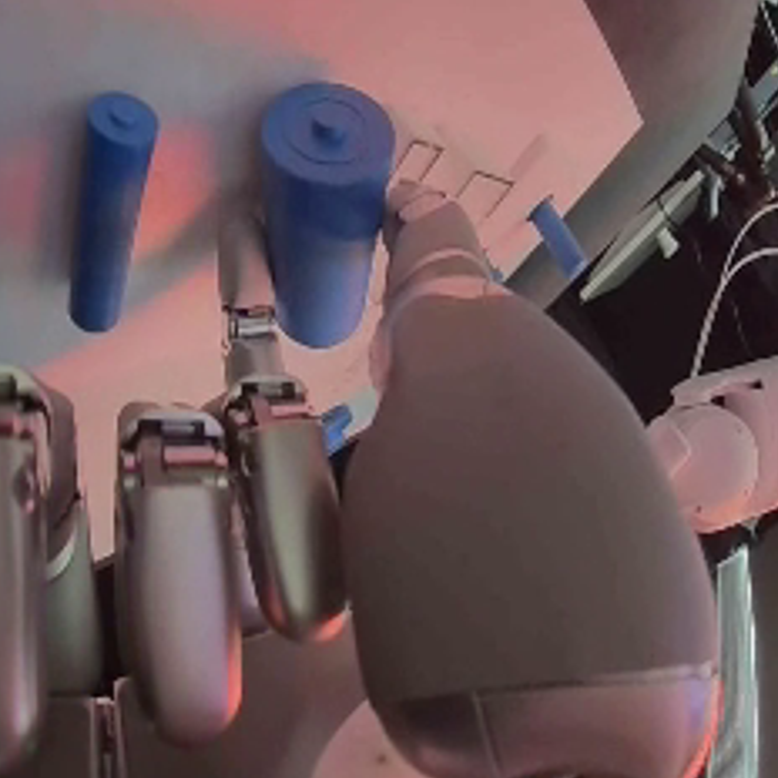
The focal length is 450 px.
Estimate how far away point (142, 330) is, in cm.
14.5
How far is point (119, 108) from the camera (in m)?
0.076
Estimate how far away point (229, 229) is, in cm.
12.7
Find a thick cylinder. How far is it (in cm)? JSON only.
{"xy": [323, 209], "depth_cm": 10.7}
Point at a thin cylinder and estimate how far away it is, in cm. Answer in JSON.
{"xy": [108, 209], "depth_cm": 8.3}
